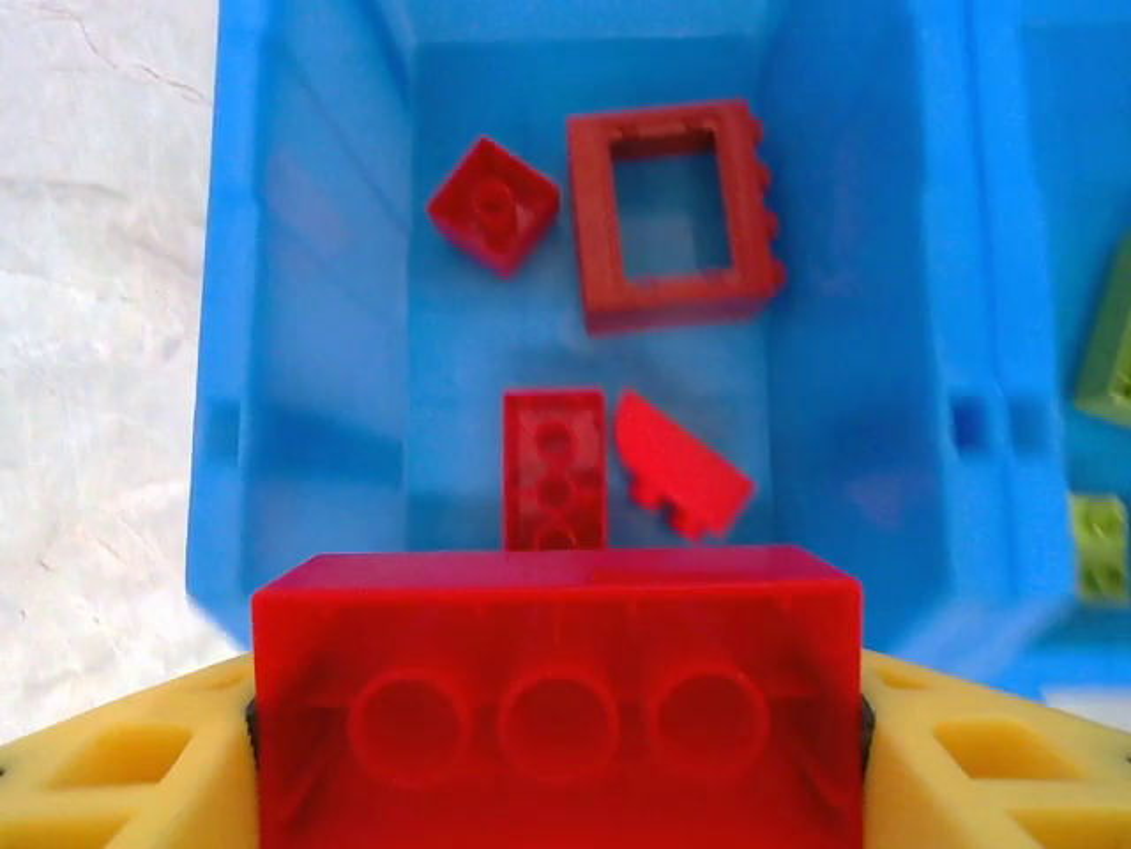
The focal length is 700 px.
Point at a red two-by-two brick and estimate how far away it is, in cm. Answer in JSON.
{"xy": [493, 204], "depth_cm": 22.8}
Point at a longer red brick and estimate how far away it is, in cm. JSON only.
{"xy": [554, 469], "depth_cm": 21.5}
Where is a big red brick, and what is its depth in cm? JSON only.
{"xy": [559, 637], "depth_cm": 7.1}
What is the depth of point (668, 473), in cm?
20.4
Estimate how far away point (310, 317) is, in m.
0.164
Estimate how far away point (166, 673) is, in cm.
23.9
